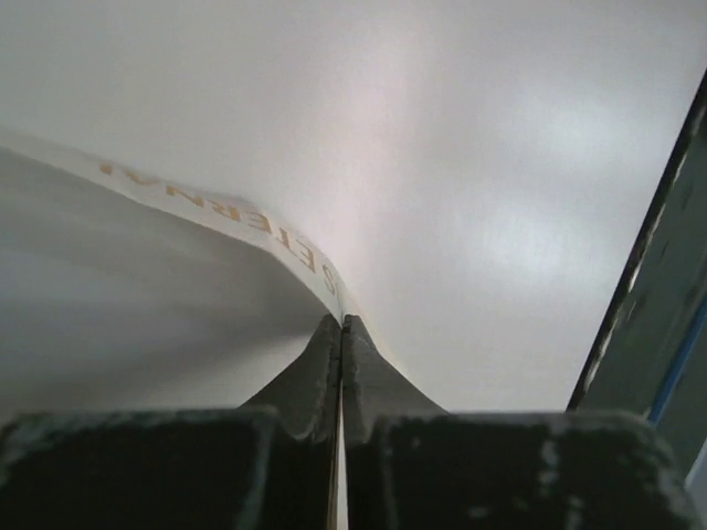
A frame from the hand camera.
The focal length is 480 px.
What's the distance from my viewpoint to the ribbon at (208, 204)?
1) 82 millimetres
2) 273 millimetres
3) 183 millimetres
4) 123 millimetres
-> 4
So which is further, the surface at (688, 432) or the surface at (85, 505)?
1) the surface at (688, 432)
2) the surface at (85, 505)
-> 1
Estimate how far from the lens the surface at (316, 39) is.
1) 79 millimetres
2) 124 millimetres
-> 2
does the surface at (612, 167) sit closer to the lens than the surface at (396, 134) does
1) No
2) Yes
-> 1
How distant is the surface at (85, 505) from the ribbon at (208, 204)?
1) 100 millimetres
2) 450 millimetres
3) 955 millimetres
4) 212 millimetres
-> 1
